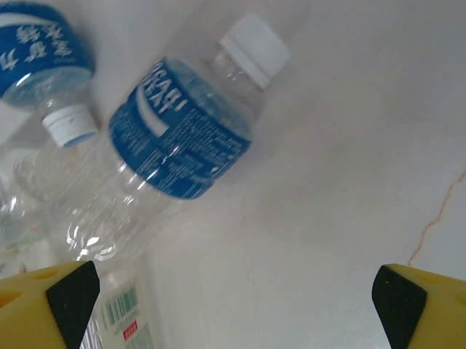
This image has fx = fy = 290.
> With the blue-capped bottle at (x=46, y=62) as the reference, is the cap at (x=251, y=43) to its left or right in the image?
right
> in the photo, does the blue-capped bottle at (x=46, y=62) have to go down or up to get to the Pocari Sweat bottle at (x=182, y=127)?
down
> Getting the Pocari Sweat bottle at (x=182, y=127) to the blue-capped bottle at (x=46, y=62) means moving it which way on screen, right or left?
left
